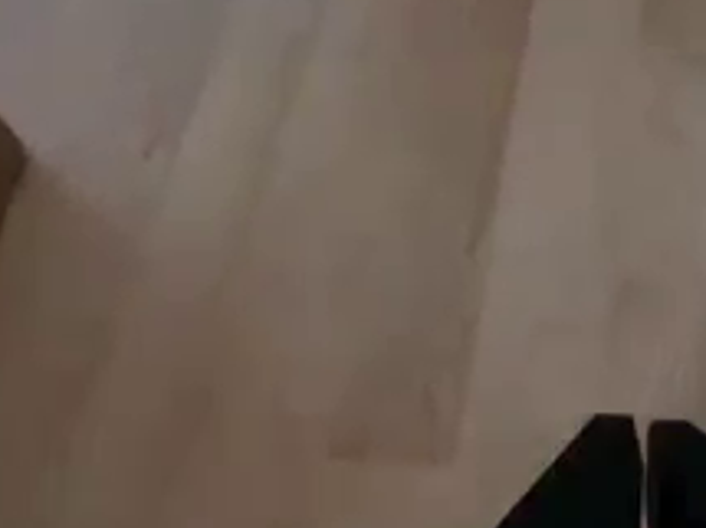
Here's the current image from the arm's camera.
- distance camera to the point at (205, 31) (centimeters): 45.8
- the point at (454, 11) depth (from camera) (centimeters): 41.8
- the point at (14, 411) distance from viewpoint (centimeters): 38.7
